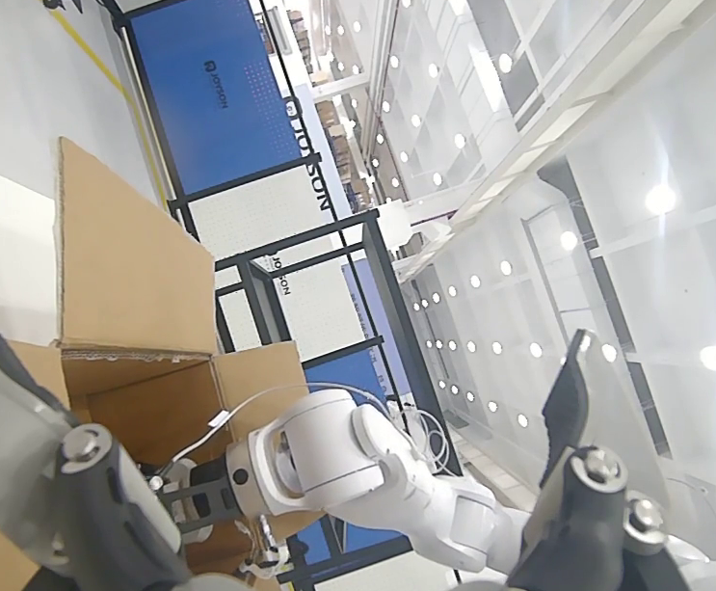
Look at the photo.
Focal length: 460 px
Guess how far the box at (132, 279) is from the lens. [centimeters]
~32.6 cm

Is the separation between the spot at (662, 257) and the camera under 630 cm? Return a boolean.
true

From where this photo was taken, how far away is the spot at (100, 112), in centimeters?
~281.4 cm

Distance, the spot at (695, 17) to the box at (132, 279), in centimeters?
~533.3 cm

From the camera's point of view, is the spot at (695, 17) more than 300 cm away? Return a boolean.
true

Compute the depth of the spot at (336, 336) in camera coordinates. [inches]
~130.6 in

